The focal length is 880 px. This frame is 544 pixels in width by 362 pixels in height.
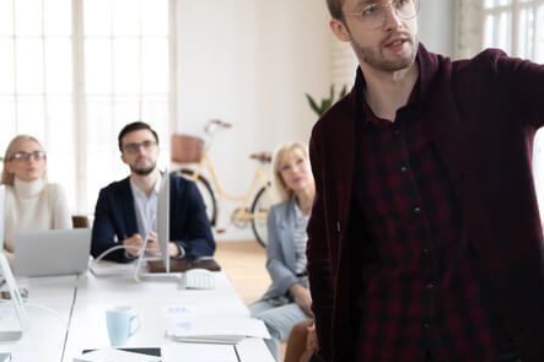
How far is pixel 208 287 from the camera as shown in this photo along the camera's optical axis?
3277 millimetres

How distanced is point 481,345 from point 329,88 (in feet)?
21.8

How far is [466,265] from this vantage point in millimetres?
1625

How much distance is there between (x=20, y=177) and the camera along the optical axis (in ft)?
13.0

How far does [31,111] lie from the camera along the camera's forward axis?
8.08 meters

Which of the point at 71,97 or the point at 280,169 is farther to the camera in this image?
the point at 71,97

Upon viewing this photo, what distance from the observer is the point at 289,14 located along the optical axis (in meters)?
8.08

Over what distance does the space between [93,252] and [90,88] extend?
450 centimetres

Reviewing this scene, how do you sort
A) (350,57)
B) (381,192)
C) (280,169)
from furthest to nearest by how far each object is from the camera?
(350,57) > (280,169) > (381,192)

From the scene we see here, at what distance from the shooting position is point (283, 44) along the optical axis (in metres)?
8.10

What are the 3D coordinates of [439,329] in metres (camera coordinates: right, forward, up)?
(0.31, 1.64, -0.28)

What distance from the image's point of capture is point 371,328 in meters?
1.74

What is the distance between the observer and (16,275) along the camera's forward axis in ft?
11.4

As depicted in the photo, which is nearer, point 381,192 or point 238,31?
point 381,192

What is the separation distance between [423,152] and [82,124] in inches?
266

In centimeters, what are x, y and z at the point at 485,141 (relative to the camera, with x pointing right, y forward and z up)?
(39, 159, 7)

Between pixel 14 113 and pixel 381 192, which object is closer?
pixel 381 192

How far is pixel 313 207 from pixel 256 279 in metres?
4.59

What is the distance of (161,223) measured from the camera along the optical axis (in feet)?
10.7

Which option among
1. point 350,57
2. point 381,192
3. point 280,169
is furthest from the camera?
point 350,57

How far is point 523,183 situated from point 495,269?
17 centimetres

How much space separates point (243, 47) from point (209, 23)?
377mm

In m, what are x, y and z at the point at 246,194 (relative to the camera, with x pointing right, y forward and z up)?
(-0.24, 8.28, -0.13)
